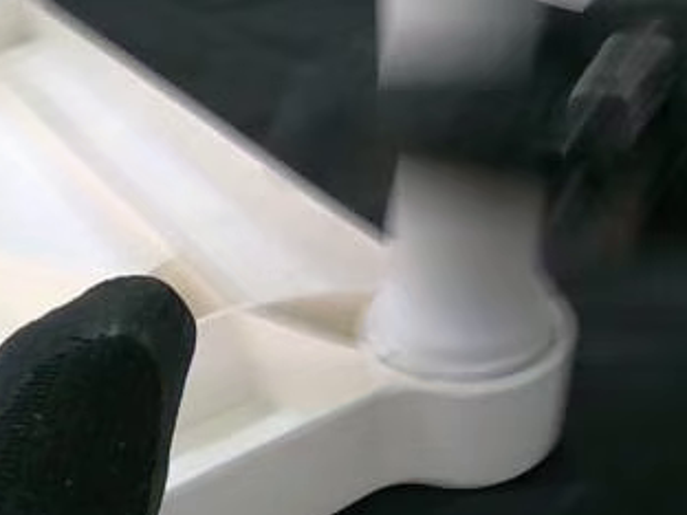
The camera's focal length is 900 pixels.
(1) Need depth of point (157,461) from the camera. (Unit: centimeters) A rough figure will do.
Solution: roughly 9 centimeters
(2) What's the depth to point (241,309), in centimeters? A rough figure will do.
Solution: roughly 27 centimeters
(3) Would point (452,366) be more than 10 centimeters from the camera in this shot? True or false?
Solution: true
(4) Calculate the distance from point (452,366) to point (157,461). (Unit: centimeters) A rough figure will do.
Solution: roughly 15 centimeters
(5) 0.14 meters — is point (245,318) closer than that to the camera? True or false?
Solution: false
